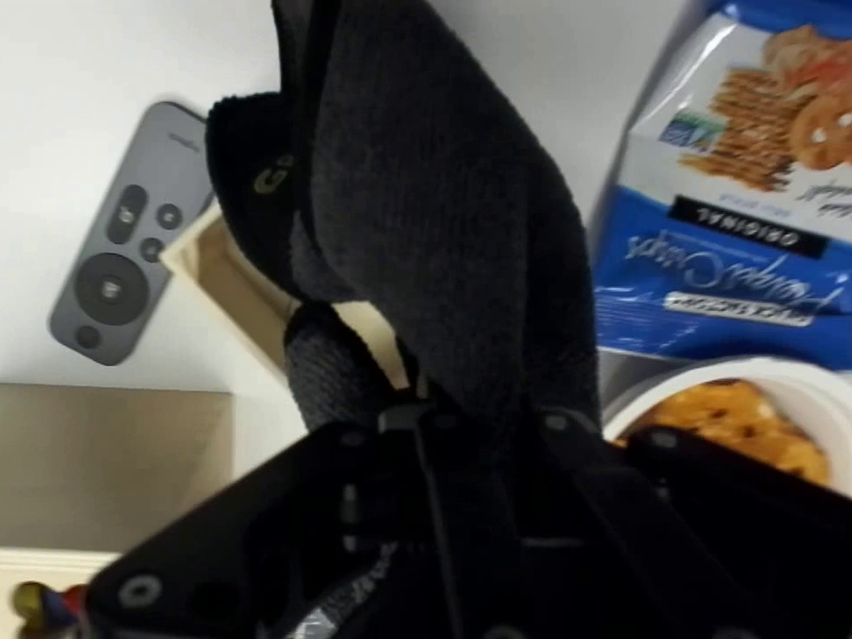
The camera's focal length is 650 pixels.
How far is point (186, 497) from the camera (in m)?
0.24
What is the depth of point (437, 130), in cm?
13.7
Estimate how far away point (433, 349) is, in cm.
13.7
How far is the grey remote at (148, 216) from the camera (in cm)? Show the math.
Physical span ≈ 13.9 cm
Endpoints: (82, 353), (197, 116)
Span in pixels = √((197 - 82)² + (353 - 116)²) = 263 px
Depth = focal length × physical span / span in pixels = 650 × 13.9 / 263 = 34.4 cm
